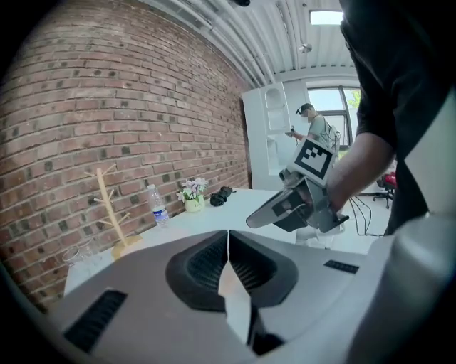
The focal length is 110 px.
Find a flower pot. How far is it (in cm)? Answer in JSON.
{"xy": [195, 205], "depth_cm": 61.7}
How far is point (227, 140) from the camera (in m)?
1.099
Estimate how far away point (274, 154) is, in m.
1.885
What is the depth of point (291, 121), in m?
2.025
